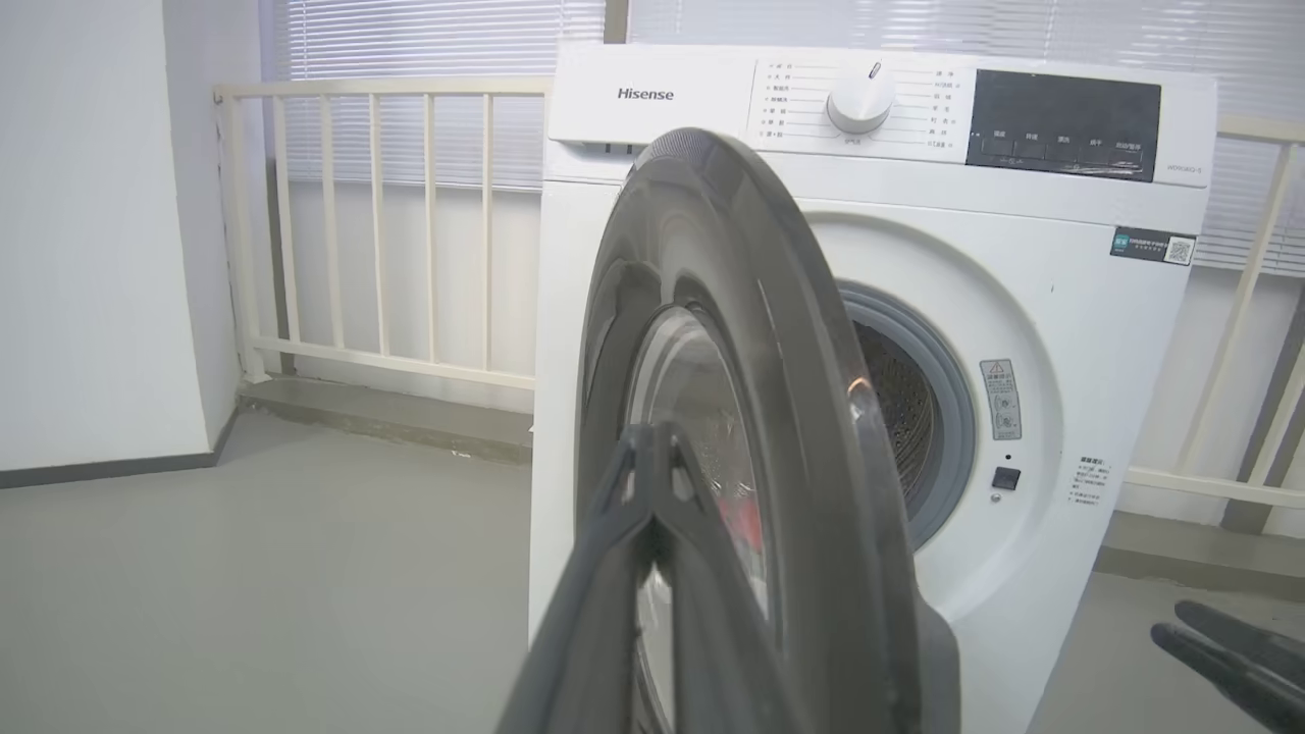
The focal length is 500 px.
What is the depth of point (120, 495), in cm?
117.5
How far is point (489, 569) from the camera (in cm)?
103.6
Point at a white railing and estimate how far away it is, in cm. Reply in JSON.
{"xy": [486, 88], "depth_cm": 130.4}
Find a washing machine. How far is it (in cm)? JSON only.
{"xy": [994, 179], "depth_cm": 41.9}
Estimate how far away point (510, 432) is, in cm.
151.7
